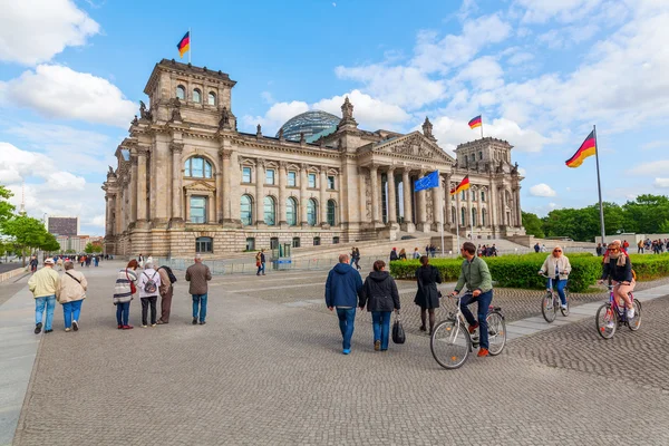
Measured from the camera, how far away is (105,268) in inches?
1721

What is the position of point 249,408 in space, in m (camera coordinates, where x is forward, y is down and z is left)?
(5.34, 2.47, 1.13)

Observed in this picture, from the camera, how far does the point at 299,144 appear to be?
193 feet

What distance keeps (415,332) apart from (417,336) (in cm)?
34

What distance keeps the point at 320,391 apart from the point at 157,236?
44.3 m

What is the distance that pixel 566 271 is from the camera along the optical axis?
10.7 m

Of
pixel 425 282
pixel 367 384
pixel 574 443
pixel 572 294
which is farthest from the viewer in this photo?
pixel 572 294

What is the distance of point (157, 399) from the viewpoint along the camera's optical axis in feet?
18.8

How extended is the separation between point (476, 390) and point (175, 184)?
46.4m

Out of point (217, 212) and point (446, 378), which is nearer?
point (446, 378)

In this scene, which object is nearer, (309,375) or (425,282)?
(309,375)

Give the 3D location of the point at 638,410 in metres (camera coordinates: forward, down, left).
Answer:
(5.08, 2.38, -3.84)

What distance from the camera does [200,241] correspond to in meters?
47.9

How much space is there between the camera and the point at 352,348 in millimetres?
8469

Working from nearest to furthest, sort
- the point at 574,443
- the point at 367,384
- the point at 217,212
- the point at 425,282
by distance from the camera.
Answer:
the point at 574,443
the point at 367,384
the point at 425,282
the point at 217,212

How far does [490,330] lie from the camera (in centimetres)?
775

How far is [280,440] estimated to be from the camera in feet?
14.6

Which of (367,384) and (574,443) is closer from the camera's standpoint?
(574,443)

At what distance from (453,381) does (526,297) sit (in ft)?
32.6

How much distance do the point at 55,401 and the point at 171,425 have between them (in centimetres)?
215

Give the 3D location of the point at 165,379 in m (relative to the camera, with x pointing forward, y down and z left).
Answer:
(6.62, 2.58, 2.78)

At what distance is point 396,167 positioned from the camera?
6259 centimetres

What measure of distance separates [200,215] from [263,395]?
4720 centimetres
